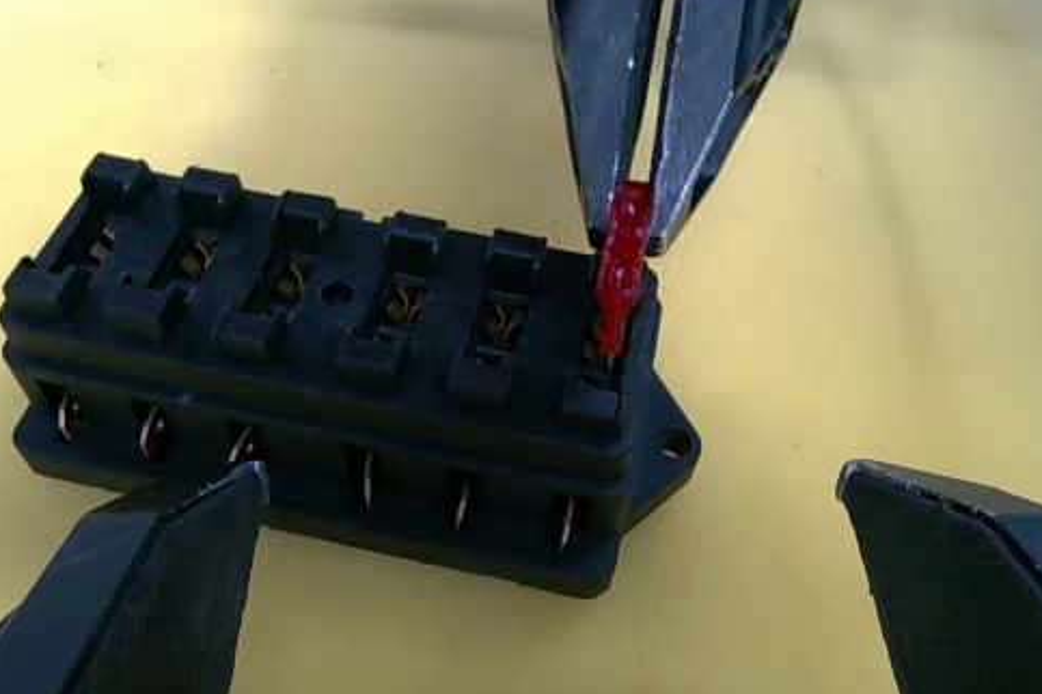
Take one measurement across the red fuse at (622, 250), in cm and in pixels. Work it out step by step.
Physical size ≈ 2.3 cm
Opposite edges: (610, 357), (630, 181)
Apparent size = √((630 - 610)² + (357 - 181)²) = 177 px
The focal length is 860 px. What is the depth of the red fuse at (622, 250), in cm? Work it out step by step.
Distance from the camera = focal length · physical size / apparent size = 860 · 2.3 / 177 = 11.2 cm
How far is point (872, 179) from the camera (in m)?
0.186
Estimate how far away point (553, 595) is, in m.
0.127
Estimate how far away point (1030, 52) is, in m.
0.219
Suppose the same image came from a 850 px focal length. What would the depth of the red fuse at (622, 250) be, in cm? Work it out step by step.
Distance from the camera = focal length · physical size / apparent size = 850 · 2.3 / 177 = 11.0 cm
